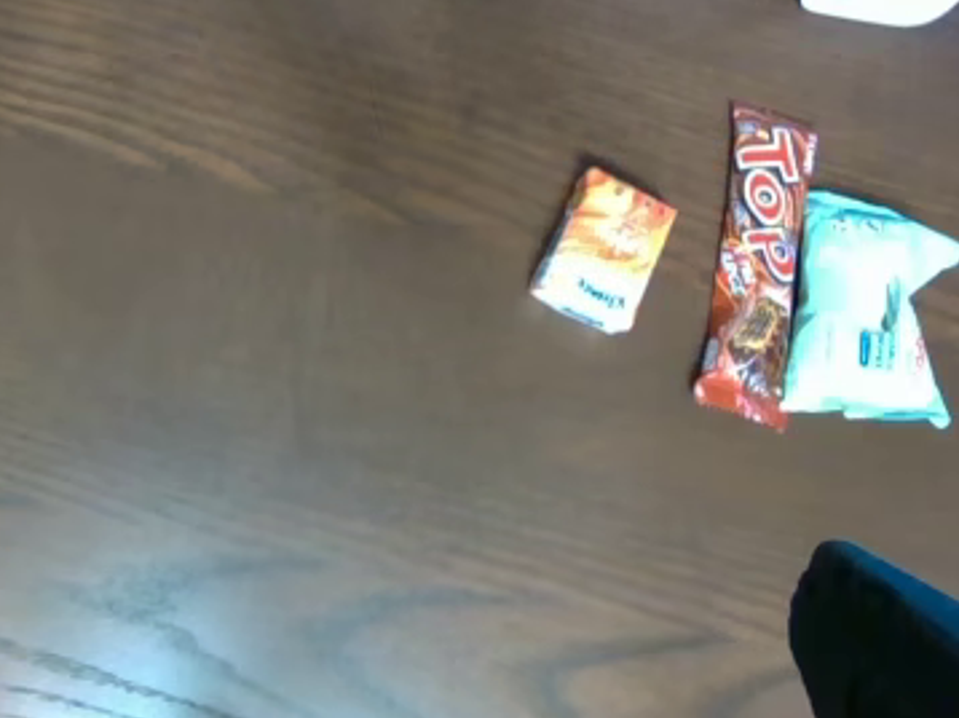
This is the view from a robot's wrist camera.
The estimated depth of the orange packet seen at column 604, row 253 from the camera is 0.458 m.
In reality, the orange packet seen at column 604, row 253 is 0.054 m wide.
